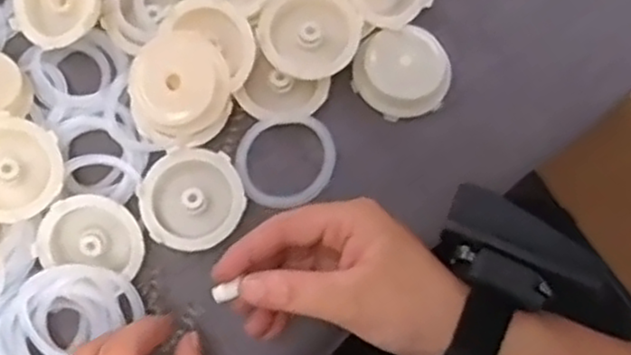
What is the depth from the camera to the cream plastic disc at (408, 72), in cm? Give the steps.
Edges: (352, 73), (452, 73)
Physical span across the view ≈ 5.6 cm
Apparent span = 452 - 352 = 100 px
Focal length ≈ 720 px
Distance from the camera = focal length · physical span / apparent span = 720 · 5.6 / 100 = 40.3 cm
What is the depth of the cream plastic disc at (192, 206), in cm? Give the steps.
Edges: (138, 200), (247, 200)
Physical span across the view ≈ 5.8 cm
Apparent span = 247 - 138 = 109 px
Distance from the camera = focal length · physical span / apparent span = 720 · 5.8 / 109 = 38.3 cm
